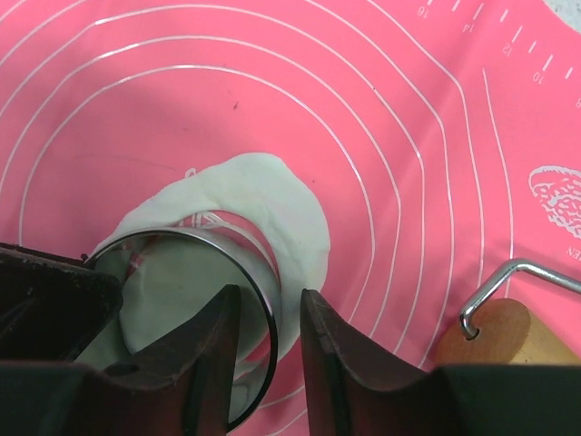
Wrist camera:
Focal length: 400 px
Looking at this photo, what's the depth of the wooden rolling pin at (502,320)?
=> 12.8 cm.
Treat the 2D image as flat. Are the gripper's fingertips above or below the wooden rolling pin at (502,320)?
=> Above.
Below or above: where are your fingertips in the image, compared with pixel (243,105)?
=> Below.
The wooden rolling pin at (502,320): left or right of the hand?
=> Right.
